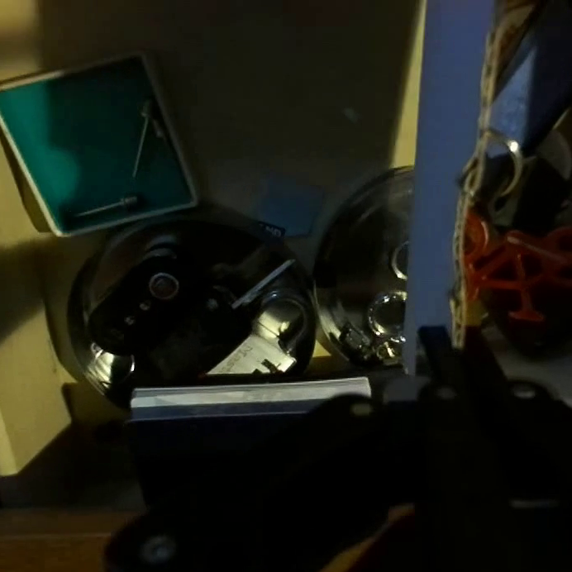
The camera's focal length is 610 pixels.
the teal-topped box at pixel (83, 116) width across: 72 millimetres
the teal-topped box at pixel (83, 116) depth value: 275 millimetres
